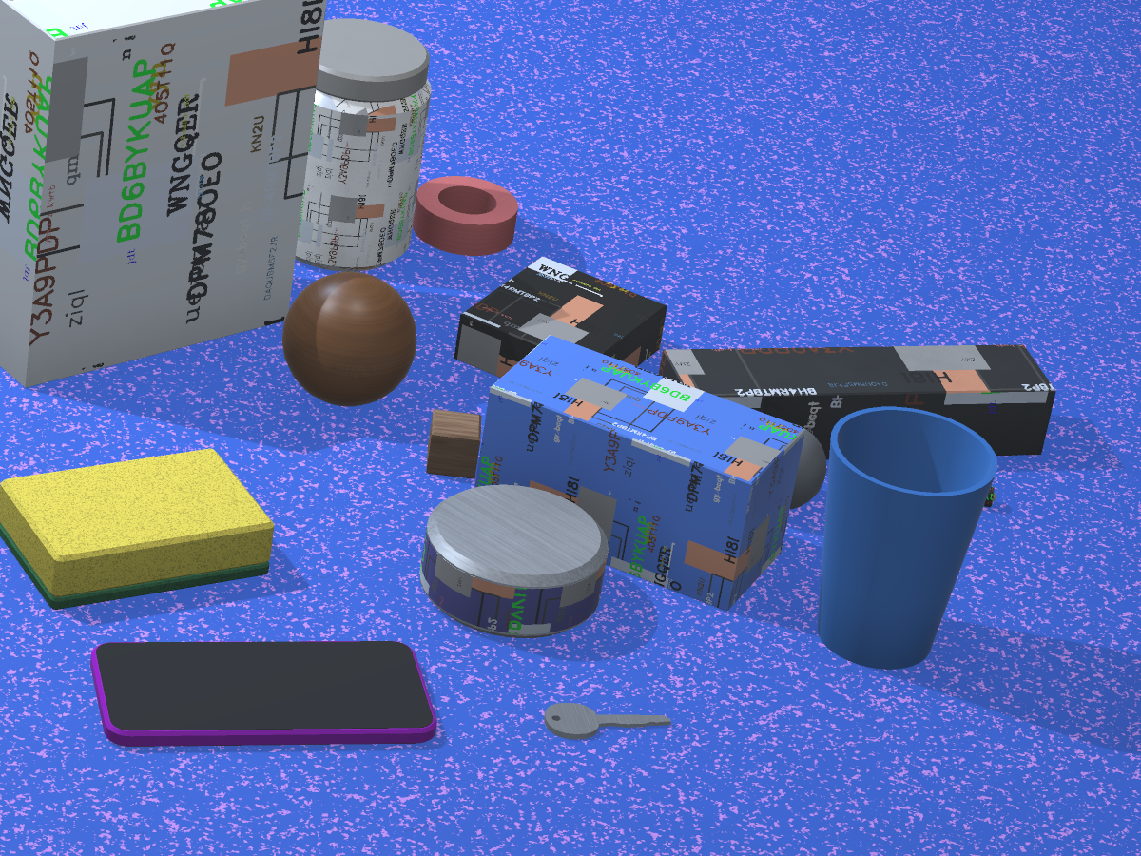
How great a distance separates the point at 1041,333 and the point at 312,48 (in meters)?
0.447

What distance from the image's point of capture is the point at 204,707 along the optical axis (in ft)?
5.902

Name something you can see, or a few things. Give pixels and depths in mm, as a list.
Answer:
- block (454, 443): 1999 mm
- key (589, 722): 1840 mm

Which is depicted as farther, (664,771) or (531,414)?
(531,414)

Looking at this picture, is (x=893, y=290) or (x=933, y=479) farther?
(x=893, y=290)

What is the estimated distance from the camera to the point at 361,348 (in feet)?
6.599

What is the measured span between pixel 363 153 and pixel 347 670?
0.383m

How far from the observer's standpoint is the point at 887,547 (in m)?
1.875

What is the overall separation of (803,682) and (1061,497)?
0.240 m

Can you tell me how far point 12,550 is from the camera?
6.212 ft

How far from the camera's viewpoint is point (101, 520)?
1878 mm

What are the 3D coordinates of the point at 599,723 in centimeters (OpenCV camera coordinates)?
(1.3, 13.2, 184.2)

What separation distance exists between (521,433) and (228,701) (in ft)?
0.739

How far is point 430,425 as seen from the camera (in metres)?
2.049

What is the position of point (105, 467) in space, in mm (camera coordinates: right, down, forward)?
(-216, 18, 1918)

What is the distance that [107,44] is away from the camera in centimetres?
194.9

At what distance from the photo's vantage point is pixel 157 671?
181.7 cm
